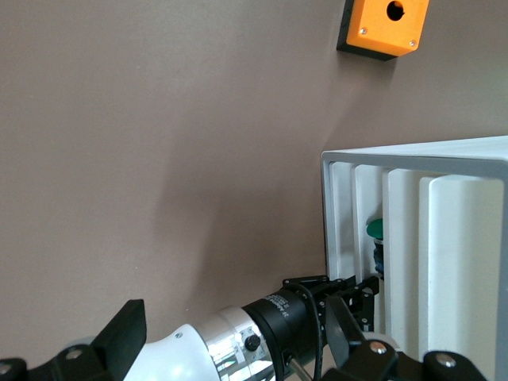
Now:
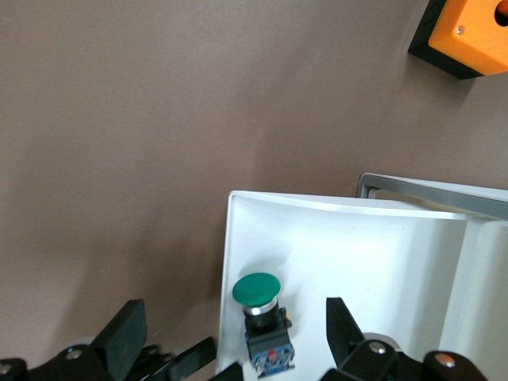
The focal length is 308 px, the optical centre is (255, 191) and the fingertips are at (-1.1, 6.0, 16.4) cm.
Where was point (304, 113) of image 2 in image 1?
[266, 115]
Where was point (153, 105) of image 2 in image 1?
[149, 135]
